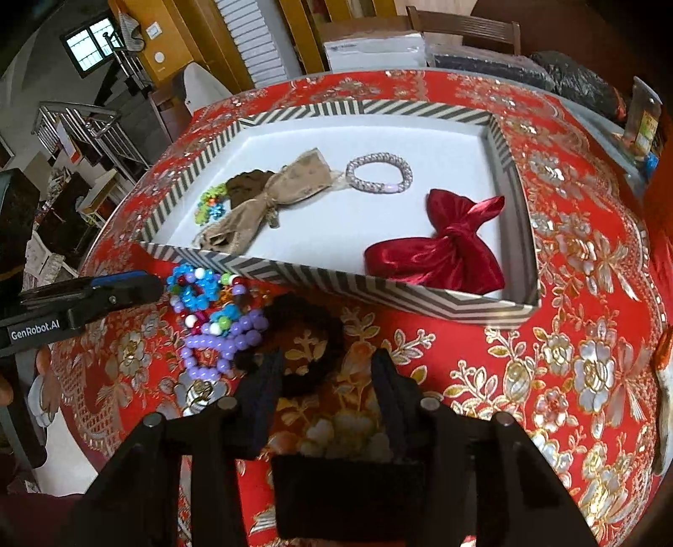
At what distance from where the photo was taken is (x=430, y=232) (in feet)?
0.55

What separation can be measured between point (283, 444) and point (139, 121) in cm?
335.9

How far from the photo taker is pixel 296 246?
19.2 centimetres

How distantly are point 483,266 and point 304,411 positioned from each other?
12.5 centimetres

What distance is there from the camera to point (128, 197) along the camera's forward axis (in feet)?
1.27

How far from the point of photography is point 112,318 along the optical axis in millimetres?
221

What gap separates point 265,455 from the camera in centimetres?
12.7

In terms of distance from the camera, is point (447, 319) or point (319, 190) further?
point (319, 190)

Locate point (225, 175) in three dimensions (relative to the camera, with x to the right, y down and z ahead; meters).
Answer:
(-0.122, -0.138, 0.278)

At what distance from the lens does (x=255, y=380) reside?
0.09 meters

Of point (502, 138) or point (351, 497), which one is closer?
point (351, 497)

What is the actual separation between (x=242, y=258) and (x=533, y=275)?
6.62 inches

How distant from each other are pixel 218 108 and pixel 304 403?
67.1 cm

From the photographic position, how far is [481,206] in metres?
0.14

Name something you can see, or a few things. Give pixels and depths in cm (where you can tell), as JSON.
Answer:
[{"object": "black scrunchie", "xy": [306, 341], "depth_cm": 15.5}, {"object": "striped-rim white tray", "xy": [420, 290], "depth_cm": 11.5}, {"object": "red satin bow", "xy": [437, 248], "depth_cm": 14.1}, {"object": "white box", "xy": [374, 50]}, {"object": "silver bracelet", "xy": [378, 173]}]

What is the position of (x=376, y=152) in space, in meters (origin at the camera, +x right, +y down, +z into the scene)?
(0.051, -0.134, 0.226)

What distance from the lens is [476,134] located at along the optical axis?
20.7 centimetres

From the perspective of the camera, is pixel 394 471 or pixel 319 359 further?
pixel 319 359
